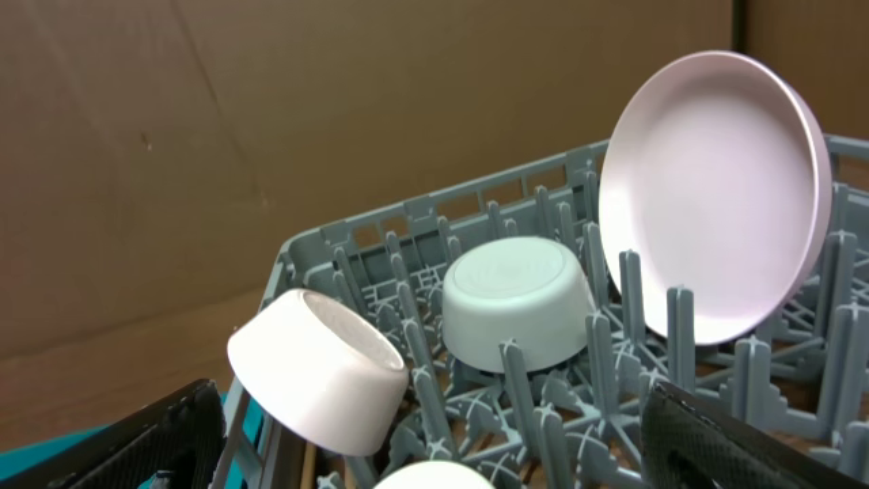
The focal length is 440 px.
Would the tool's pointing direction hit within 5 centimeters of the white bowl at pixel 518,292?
No.
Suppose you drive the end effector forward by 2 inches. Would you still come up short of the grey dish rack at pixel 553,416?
Yes.
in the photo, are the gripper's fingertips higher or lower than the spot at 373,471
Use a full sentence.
The gripper's fingertips are higher in the photo.
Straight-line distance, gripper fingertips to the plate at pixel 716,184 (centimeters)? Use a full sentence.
The Euclidean distance from the gripper fingertips to the plate at pixel 716,184 is 28.0 centimeters.
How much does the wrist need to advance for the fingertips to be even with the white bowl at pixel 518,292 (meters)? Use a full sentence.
The axial distance from the jaws to the white bowl at pixel 518,292 is 0.172 meters.
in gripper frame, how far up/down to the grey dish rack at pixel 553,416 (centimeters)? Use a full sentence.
The TCP, moving up or down in the gripper frame to center on the grey dish rack at pixel 553,416, needs to go 8.1 centimeters down.
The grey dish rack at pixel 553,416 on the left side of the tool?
No.
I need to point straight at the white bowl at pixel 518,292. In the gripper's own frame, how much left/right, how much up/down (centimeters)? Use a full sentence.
Aligning the claw with the white bowl at pixel 518,292 in the gripper frame takes 5.5 centimeters right and 7.5 centimeters down.
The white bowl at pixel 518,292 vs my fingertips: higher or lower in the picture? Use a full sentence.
The white bowl at pixel 518,292 is higher in the picture.
